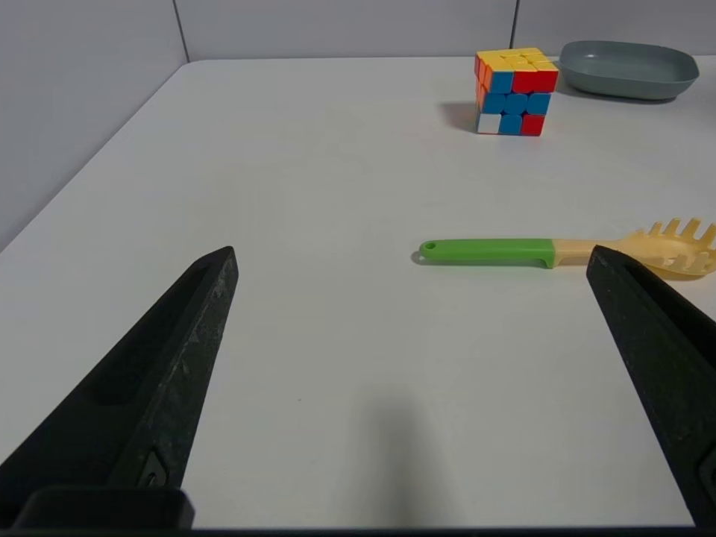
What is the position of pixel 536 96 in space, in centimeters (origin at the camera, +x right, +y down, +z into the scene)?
(16.0, -15.4, 42.4)

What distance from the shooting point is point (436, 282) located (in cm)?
31.0

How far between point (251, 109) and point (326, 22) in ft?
0.620

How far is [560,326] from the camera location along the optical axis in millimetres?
279

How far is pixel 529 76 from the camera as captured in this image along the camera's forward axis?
0.411 m

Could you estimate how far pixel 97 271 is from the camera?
12.88 inches

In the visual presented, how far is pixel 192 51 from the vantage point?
25.22 inches

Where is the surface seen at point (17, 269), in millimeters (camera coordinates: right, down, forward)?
(-232, 1, 330)

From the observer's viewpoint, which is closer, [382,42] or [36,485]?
[36,485]

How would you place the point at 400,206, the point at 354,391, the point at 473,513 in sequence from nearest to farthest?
the point at 473,513 < the point at 354,391 < the point at 400,206

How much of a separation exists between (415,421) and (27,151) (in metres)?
0.352

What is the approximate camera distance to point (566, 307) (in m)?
0.289

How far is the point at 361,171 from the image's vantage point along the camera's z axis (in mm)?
413

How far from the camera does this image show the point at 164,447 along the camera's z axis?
0.085 meters

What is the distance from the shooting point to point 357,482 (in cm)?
21.8

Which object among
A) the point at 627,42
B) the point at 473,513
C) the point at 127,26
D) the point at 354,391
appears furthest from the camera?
the point at 627,42

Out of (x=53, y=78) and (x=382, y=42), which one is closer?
(x=53, y=78)

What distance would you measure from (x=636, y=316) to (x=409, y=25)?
598mm

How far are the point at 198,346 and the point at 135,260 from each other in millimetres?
261

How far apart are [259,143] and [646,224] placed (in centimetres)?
33.6

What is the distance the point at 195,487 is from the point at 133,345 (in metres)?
0.153

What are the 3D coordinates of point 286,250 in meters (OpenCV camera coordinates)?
(-0.049, -0.012, 0.337)

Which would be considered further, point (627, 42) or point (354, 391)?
point (627, 42)
